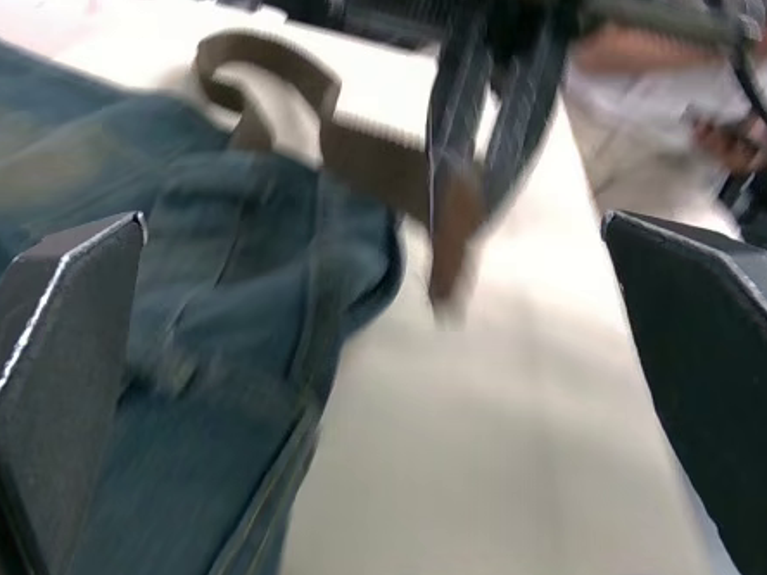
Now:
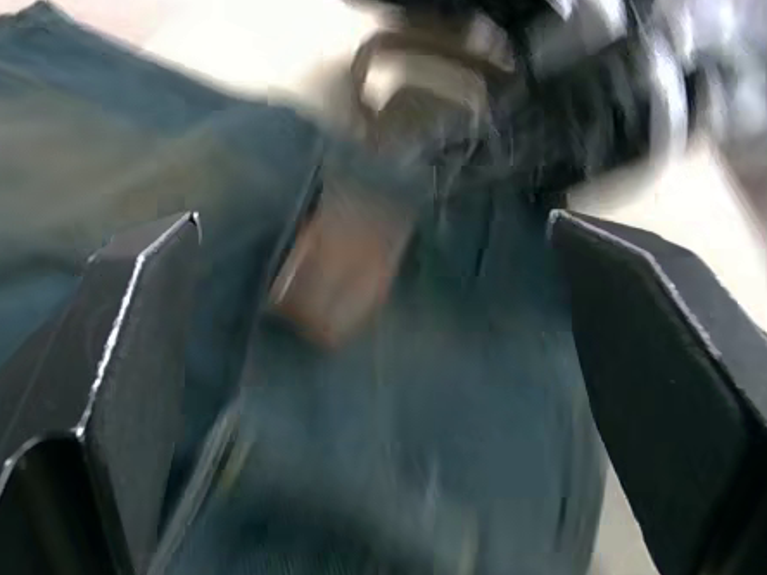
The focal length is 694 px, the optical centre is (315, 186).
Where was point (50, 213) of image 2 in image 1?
out of view
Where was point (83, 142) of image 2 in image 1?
out of view
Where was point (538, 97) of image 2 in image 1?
moved
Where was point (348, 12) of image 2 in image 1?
[260, 23]
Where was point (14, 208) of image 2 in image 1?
out of view
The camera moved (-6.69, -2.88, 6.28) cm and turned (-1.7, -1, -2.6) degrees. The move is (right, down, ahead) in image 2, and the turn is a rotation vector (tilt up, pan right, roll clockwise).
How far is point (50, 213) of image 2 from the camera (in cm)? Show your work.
In image 1: out of view, so can't triangulate
Depth ≈ 26.7 cm
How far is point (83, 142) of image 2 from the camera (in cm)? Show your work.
In image 1: out of view, so can't triangulate
Depth ≈ 32.0 cm
